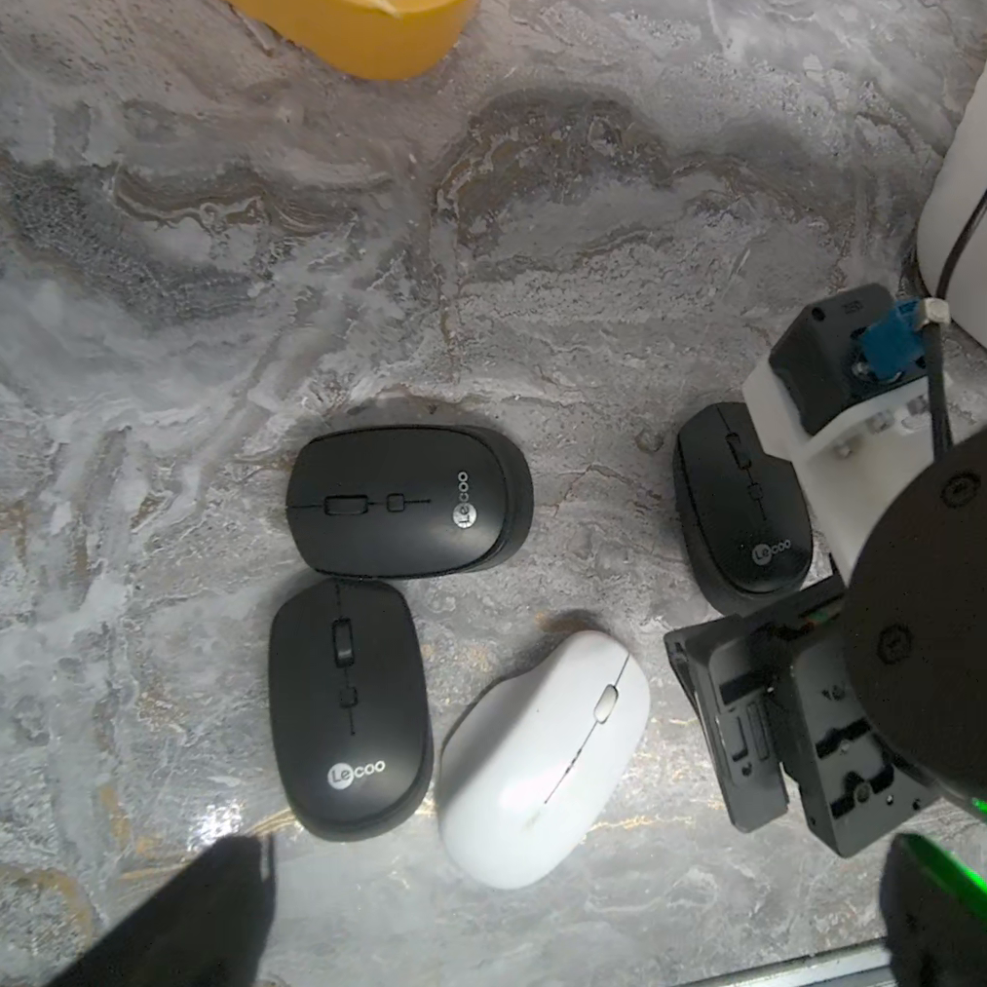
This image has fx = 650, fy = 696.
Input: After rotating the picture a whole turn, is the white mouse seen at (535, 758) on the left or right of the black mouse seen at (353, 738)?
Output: right
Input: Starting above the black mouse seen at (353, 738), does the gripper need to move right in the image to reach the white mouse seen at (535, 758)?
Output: yes
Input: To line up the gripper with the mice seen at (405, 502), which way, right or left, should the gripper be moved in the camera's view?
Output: left
